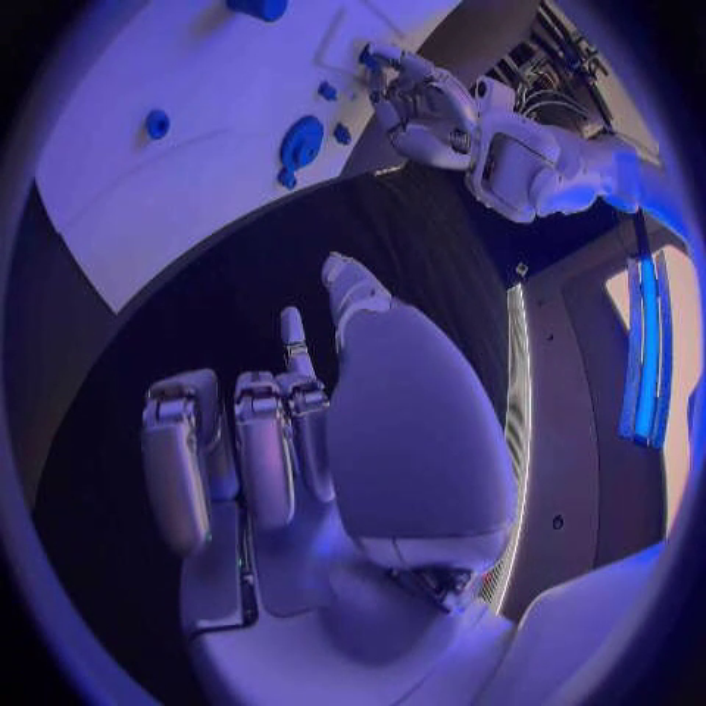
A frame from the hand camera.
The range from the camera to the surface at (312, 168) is 25.2 cm.
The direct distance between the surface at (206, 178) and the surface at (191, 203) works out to 2.4 cm.
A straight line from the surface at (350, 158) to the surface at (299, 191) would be 12.6 cm long.
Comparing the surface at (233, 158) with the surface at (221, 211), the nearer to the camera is the surface at (233, 158).
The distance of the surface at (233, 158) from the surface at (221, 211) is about 5.8 cm.
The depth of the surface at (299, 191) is 28.0 cm.
